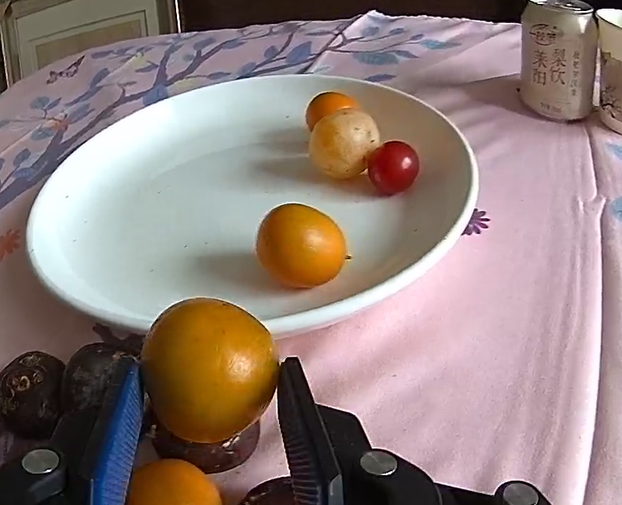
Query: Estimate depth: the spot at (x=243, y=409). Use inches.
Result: Depth: 4.5 in.
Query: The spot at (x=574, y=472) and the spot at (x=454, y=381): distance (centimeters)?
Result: It's about 6.5 cm.
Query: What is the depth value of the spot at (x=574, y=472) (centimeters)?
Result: Around 15.0 cm.
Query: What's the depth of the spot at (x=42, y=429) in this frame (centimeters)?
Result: I'd say 17.1 cm.
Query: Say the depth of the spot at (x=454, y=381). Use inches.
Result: About 7.5 in from the camera.
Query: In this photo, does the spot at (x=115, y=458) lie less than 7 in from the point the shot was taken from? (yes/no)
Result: Yes
